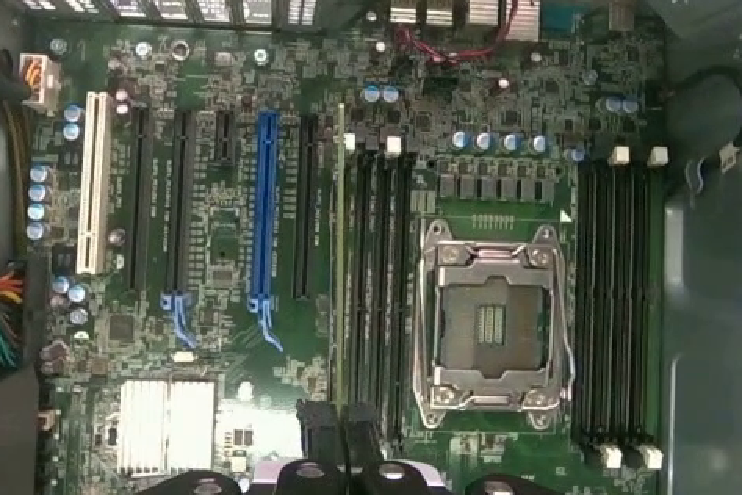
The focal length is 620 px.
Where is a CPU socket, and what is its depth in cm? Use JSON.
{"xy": [490, 334], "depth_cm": 30.6}
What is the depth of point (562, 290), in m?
0.310
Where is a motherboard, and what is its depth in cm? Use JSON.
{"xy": [282, 223], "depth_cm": 30.5}
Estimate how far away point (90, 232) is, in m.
0.285
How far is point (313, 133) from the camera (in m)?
0.299
